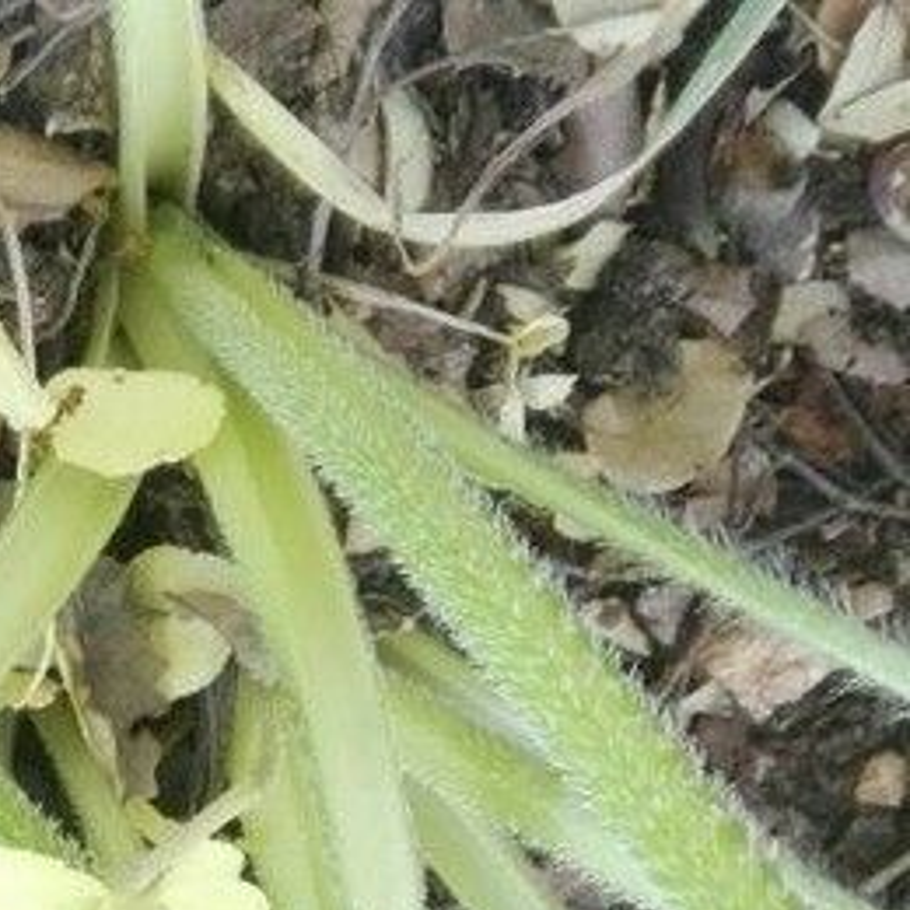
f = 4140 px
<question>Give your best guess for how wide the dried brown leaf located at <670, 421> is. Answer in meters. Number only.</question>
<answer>0.021</answer>
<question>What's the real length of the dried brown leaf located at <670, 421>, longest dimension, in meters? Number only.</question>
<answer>0.037</answer>
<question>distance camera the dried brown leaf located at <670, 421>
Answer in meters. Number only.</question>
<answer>0.875</answer>
